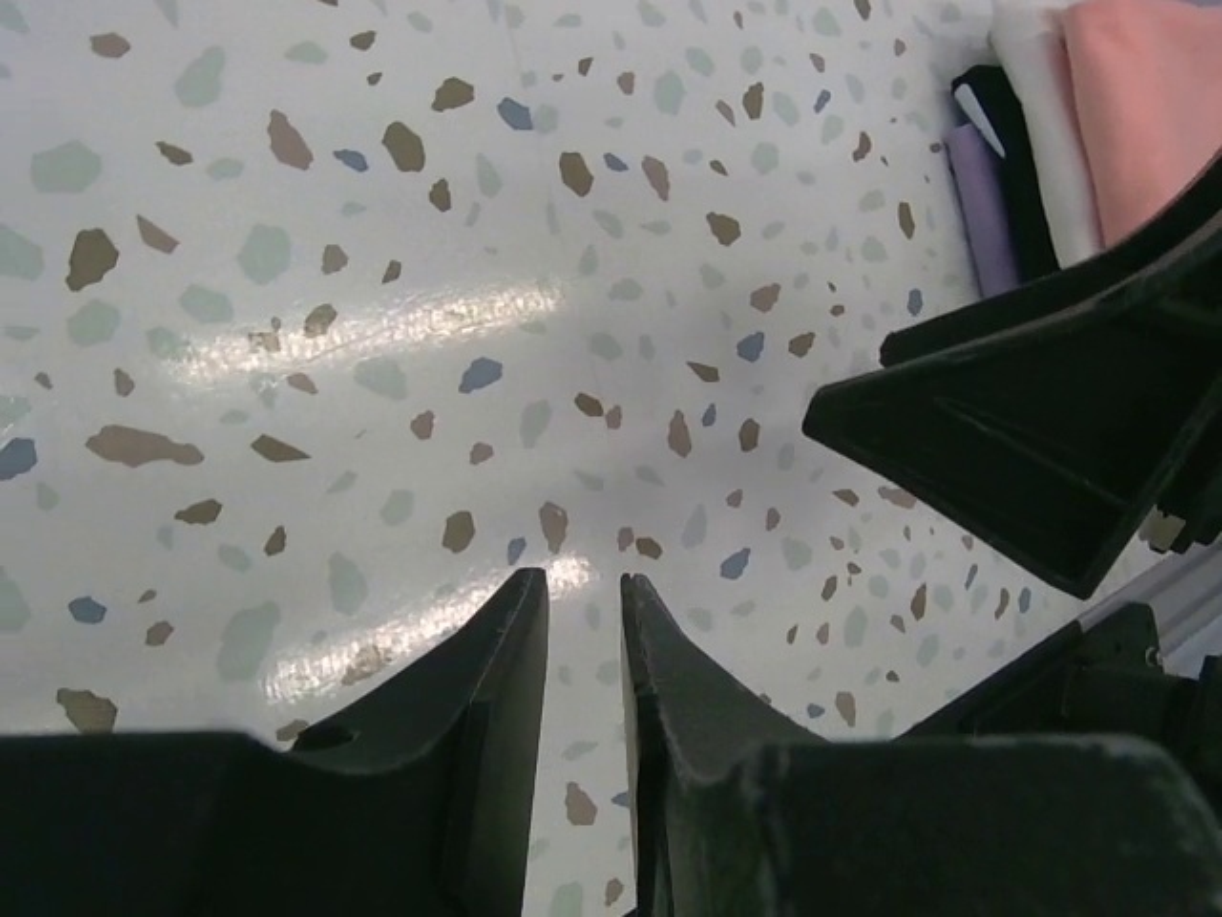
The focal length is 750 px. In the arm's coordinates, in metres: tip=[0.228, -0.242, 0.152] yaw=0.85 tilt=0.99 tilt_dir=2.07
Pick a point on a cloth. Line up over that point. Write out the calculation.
Cloth: at (1142, 58)
Going straight down, the gripper lands at: (415, 551)
Error right in the image: about 0.325 m
Error up in the image: about 0.238 m
Image right, in the arm's axes = (cos(yaw), sin(yaw)) = (cos(0.85), sin(0.85)) = (0.660, 0.751)
Image up, in the arm's axes = (-sin(yaw), cos(yaw)) = (-0.751, 0.660)
Move = error right * image right + error up * image up = 0.325 * (0.660, 0.751) + 0.238 * (-0.751, 0.660) = (0.036, 0.401) m
New position = tip + move = (0.228, -0.242) + (0.036, 0.401) = (0.264, 0.159) m
Distance to move = sqrt(0.036^2 + 0.401^2) = 0.403 m
Lined up to begin with (within 0.02 m)? 0.403 >= 0.02, so no
